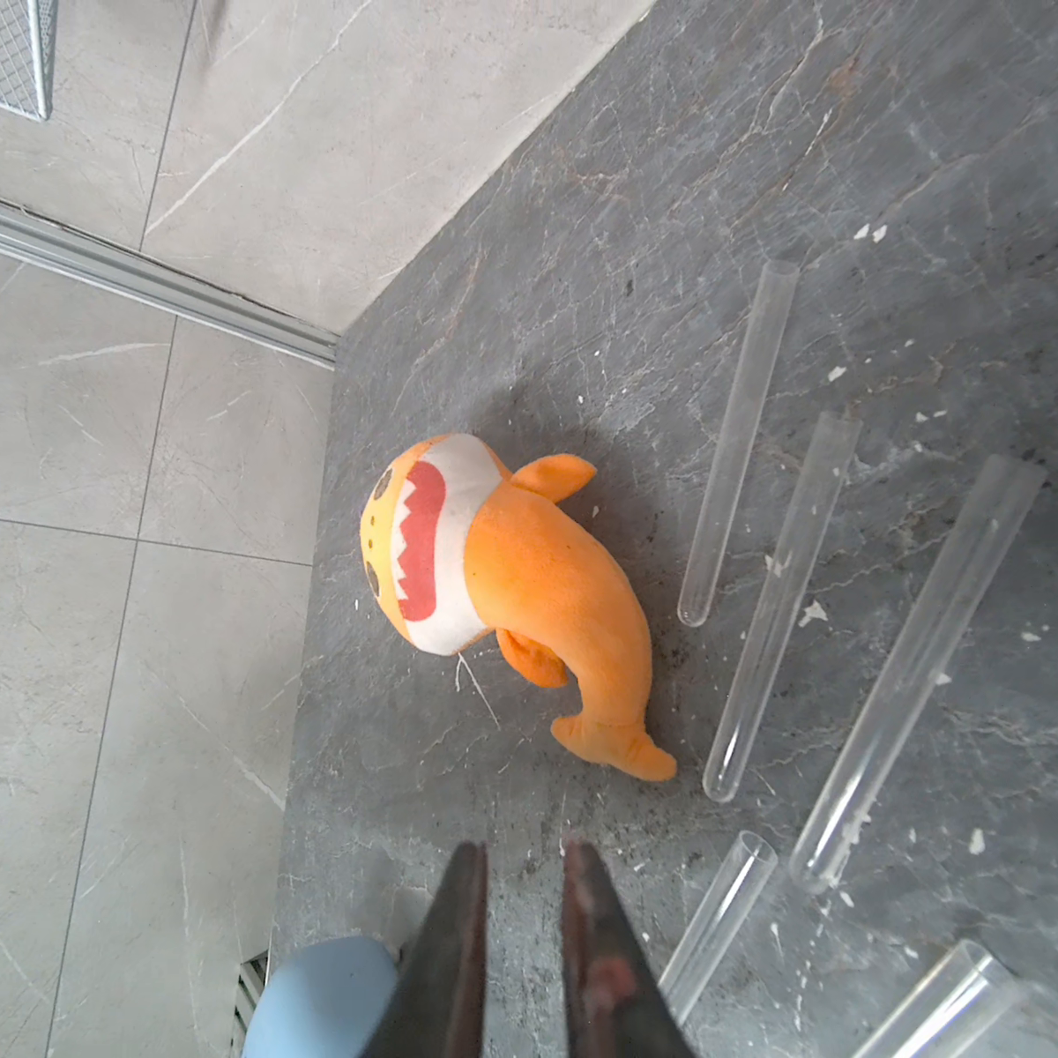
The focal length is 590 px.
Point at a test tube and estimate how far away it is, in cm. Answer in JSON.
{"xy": [1005, 490], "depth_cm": 18.0}
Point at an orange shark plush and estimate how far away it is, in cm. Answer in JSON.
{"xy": [476, 556], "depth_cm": 29.3}
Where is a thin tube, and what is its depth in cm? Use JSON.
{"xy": [776, 288], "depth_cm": 25.3}
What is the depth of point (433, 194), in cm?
55.1
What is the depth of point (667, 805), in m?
0.268
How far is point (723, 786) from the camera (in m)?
0.241
